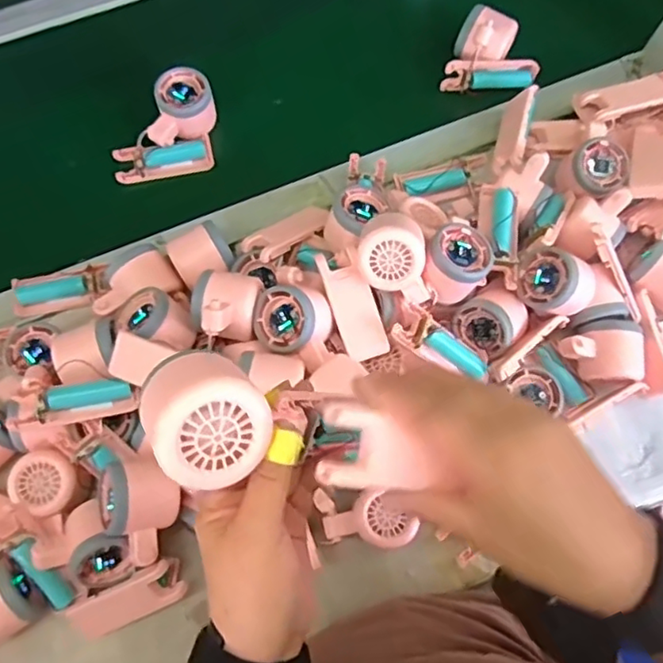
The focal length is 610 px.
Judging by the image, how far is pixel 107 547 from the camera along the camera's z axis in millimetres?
496

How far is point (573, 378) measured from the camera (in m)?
0.588

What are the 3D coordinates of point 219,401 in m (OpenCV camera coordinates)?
(-0.053, 0.033, 0.287)

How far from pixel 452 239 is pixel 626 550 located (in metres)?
0.322

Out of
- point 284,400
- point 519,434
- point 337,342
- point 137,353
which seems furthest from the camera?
point 337,342

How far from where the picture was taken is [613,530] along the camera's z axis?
27.6 centimetres

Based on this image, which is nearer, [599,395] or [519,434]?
[519,434]

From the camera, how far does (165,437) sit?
281 mm

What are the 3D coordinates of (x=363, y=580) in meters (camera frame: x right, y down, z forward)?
(0.029, 0.228, 0.556)

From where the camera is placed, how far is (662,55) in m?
0.682

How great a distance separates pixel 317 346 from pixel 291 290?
57 mm

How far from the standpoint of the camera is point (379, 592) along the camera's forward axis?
1.812 ft

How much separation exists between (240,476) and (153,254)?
13.55 inches

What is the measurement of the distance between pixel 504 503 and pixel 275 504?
11.1 centimetres

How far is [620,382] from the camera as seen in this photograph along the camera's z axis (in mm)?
574

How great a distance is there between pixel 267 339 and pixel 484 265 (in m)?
0.201

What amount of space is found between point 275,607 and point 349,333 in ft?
0.918

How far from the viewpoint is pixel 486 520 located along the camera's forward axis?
0.286m

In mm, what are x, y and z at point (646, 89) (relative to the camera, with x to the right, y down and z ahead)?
(333, -256, 642)

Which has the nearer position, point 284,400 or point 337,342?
point 284,400

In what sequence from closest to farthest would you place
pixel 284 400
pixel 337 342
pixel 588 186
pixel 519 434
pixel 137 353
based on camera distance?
1. pixel 519 434
2. pixel 284 400
3. pixel 137 353
4. pixel 337 342
5. pixel 588 186

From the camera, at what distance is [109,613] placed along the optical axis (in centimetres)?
52.2

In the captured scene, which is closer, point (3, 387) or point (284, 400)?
point (284, 400)
